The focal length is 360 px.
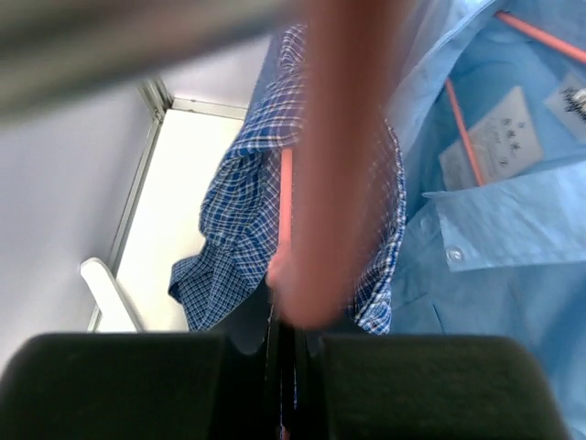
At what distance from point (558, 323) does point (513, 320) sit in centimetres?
3.7

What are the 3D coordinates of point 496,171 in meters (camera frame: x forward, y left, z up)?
(0.235, -0.134, 0.034)

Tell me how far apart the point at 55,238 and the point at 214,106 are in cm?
32.9

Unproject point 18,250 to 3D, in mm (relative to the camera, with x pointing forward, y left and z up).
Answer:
(374, 293, -29)

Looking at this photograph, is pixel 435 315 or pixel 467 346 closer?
pixel 467 346

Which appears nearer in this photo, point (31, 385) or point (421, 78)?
point (31, 385)

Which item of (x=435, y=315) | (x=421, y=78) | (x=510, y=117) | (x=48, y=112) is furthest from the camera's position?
(x=48, y=112)

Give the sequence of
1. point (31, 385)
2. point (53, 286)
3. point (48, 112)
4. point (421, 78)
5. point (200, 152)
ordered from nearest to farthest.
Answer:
point (31, 385)
point (421, 78)
point (48, 112)
point (53, 286)
point (200, 152)

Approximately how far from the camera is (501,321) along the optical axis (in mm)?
230

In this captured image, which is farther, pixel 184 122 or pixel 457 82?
pixel 184 122

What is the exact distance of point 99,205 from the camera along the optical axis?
0.519 meters

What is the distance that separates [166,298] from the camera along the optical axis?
1.695 feet

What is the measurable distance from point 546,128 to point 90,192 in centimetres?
51.4

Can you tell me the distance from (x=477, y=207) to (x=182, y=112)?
1.785 feet

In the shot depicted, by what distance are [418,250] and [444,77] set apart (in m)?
0.155

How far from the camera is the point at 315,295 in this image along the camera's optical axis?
10.2 cm

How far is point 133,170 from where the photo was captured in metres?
0.577

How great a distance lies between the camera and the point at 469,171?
26.4cm

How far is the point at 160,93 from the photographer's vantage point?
602mm

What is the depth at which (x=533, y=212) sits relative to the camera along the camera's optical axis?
0.552 feet

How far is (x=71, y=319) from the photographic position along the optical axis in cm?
49.5

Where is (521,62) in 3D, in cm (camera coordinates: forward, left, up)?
(20.9, -13.5, 9.5)

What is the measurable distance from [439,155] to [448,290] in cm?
11.3
